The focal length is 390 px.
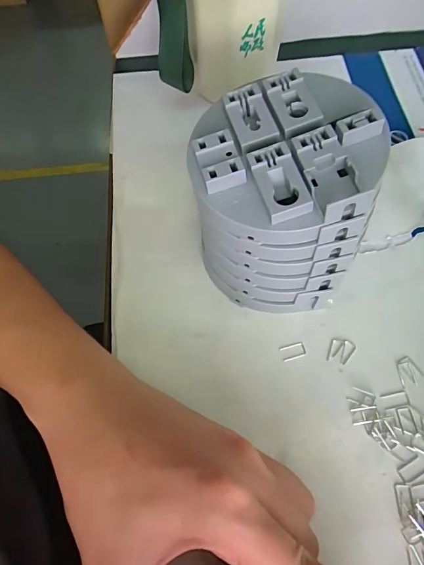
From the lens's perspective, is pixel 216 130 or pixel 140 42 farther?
pixel 140 42

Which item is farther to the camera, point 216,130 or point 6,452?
point 6,452

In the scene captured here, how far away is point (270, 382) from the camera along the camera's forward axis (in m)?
0.242

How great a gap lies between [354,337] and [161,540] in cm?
16.3

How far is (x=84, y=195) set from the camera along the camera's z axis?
129.9cm

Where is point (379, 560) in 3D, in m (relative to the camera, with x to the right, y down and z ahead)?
(0.084, 0.140, 0.198)

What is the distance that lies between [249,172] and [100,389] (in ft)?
0.428

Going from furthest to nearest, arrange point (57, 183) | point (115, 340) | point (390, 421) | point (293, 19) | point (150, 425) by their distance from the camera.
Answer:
1. point (57, 183)
2. point (293, 19)
3. point (115, 340)
4. point (390, 421)
5. point (150, 425)

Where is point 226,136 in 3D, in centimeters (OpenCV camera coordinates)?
(0.7, -7.6, 20.6)

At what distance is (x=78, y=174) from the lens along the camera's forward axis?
4.328 ft

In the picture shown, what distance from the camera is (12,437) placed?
0.332m

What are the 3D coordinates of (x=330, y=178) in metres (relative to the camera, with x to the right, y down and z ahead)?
(0.059, -0.052, 0.198)

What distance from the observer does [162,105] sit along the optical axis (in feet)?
1.179

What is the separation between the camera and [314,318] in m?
0.260

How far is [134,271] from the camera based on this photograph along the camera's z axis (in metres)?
0.278

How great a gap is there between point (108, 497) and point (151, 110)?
31.5 centimetres

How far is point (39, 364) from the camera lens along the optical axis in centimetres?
19.3

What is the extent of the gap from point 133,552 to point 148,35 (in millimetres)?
406

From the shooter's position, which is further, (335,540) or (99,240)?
(99,240)

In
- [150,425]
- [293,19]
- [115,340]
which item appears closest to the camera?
[150,425]

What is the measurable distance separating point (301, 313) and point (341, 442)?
0.268ft

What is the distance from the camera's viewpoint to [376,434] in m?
0.225

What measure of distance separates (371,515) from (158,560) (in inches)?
4.63
